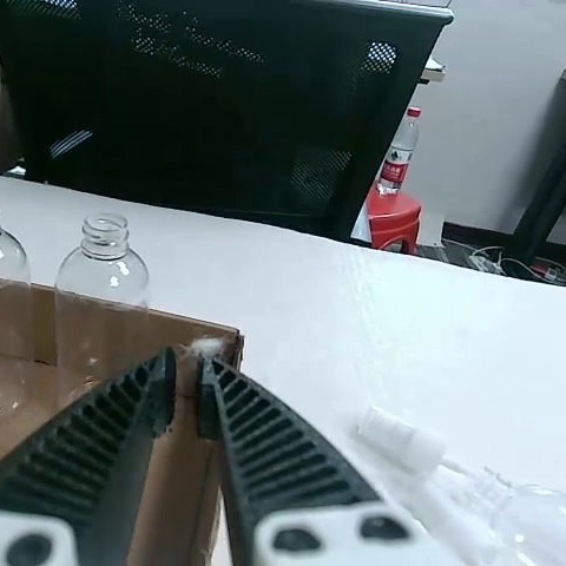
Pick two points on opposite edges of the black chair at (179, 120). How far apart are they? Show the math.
Physical size ≈ 48.5 cm
Endpoints: (14, 120), (400, 120)
Apparent size = 400 − 14 = 386 px
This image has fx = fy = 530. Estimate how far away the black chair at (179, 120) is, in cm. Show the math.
Distance = focal length × physical size / apparent size = 530 × 48.5 / 386 = 66.6 cm
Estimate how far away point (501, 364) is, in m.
0.37
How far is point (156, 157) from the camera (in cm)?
68.9
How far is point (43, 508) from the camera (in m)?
0.08
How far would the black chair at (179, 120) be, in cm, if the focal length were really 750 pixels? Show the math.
Distance = focal length × physical size / apparent size = 750 × 48.5 / 386 = 94.2 cm
